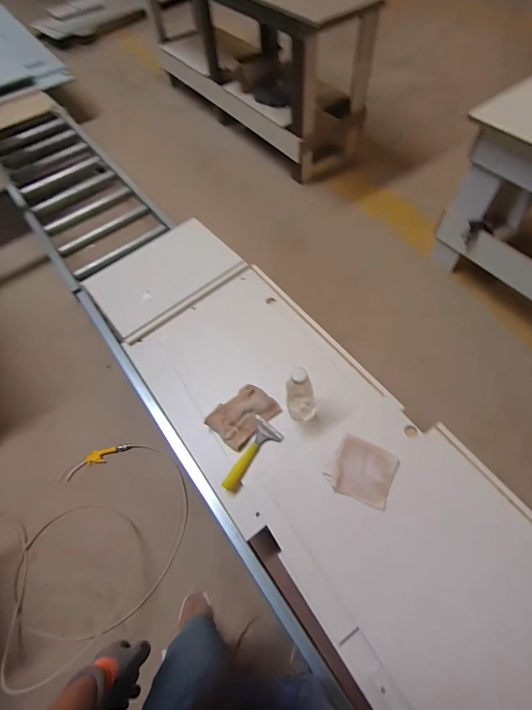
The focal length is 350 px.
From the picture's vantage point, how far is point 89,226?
1.867 m

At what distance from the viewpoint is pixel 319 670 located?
2.866 feet

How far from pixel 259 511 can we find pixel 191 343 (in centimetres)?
59.7

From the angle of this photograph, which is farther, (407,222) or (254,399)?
(407,222)

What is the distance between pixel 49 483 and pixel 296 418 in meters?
1.099

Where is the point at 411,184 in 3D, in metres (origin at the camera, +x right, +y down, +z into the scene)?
(0.938, -1.097, 2.223)

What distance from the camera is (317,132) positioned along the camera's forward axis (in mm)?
2273

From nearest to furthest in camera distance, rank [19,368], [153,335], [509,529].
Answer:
[509,529]
[153,335]
[19,368]

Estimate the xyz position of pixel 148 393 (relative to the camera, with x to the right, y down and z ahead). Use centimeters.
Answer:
(-44.1, 14.6, 129.6)

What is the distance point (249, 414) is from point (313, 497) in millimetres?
284

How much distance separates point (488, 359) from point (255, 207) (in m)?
1.626

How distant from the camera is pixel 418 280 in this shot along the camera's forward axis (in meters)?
2.080

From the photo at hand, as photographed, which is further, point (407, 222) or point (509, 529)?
point (407, 222)

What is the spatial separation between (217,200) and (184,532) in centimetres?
190.2

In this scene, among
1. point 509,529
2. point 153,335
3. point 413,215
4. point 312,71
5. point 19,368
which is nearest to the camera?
point 509,529

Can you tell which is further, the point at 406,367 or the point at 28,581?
the point at 406,367

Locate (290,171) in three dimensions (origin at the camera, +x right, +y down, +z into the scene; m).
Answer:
(0.167, -1.274, 2.410)

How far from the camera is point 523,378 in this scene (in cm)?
167.5

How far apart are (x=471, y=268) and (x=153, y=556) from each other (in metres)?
2.069

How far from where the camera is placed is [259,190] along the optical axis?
228.4 centimetres

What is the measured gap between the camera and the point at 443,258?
196.4cm

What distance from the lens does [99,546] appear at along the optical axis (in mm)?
1334

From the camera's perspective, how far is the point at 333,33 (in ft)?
6.316
